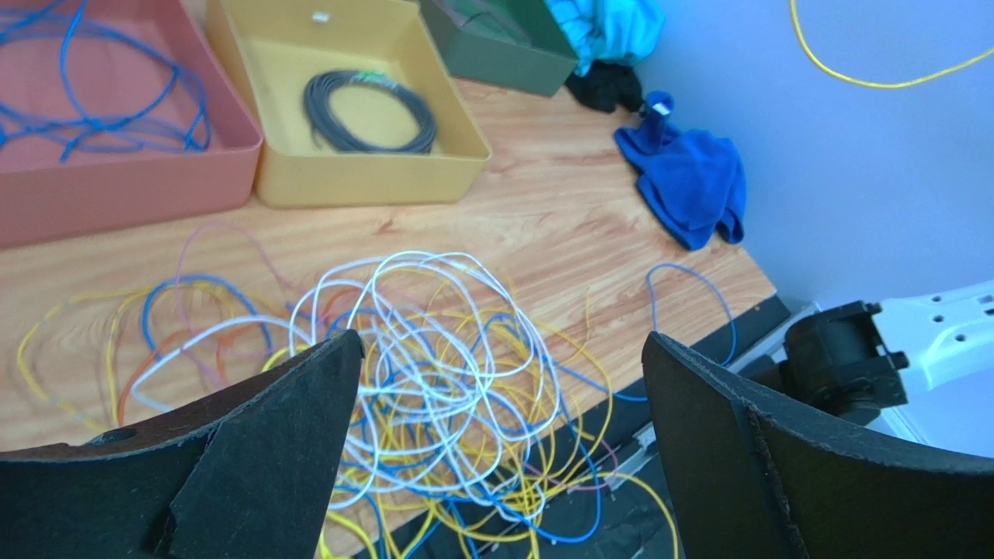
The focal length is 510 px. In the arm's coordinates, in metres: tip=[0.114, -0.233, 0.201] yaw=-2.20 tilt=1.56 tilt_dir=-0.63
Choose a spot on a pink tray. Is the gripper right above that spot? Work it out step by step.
Pink tray: pixel (105, 191)
Where the gripper would land: (339, 508)
Offset right in the image ≈ -0.170 m
Offset up in the image ≈ 0.133 m
Image right, in the arm's axes = (cos(yaw), sin(yaw)) = (cos(-2.20), sin(-2.20)) = (-0.589, -0.808)
Image up, in the arm's axes = (-sin(yaw), cos(yaw)) = (0.808, -0.589)
Move = offset right × image right + offset up × image up = -0.170 × (-0.589, -0.808) + 0.133 × (0.808, -0.589) = (0.208, 0.059) m
Target = tip + move = (0.114, -0.233) + (0.208, 0.059) = (0.322, -0.174) m
Length of the move = √(0.208² + 0.059²) = 0.216 m
Lined up (within 0.02 m)? 0.216 ≥ 0.02, so no
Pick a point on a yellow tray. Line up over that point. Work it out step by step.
Yellow tray: pixel (288, 39)
Where the gripper would land: (339, 508)
Offset right in the image ≈ -0.136 m
Offset up in the image ≈ 0.388 m
Image right, in the arm's axes = (cos(yaw), sin(yaw)) = (cos(-2.20), sin(-2.20)) = (-0.589, -0.808)
Image up, in the arm's axes = (-sin(yaw), cos(yaw)) = (0.808, -0.589)
Move = offset right × image right + offset up × image up = -0.136 × (-0.589, -0.808) + 0.388 × (0.808, -0.589) = (0.394, -0.119) m
Target = tip + move = (0.114, -0.233) + (0.394, -0.119) = (0.508, -0.352) m
Length of the move = √(0.394² + (-0.119)²) = 0.412 m
Lined up to begin with (within 0.02 m)? 0.412 ≥ 0.02, so no
